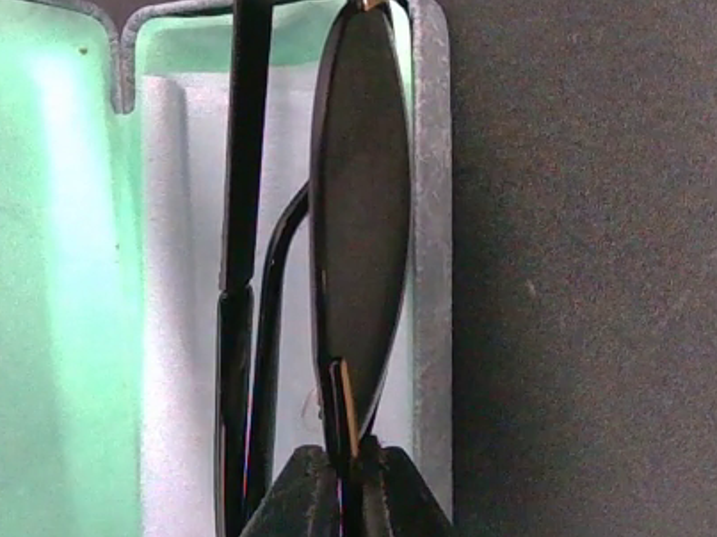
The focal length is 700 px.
**Question:** Tell me the distance from the viewpoint to point (330, 150).
**Answer:** Estimated at 97 millimeters.

**Question:** From the viewpoint of this shot, is point (415, 420) under 250 millimeters away? Write 1 for yes and 0 for no.
**Answer:** 1

**Question:** Say which is more distant from the camera: point (162, 335) or point (374, 24).
**Answer:** Probably point (162, 335).

**Question:** i need the depth for point (554, 367)
**Answer:** It's 130 millimeters away.

**Question:** What distance separates point (196, 240) from the camera?
**Answer:** Maybe 146 millimeters.

**Question:** Along the viewing direction, how far away is point (369, 297)?
**Answer:** Close to 100 millimeters.

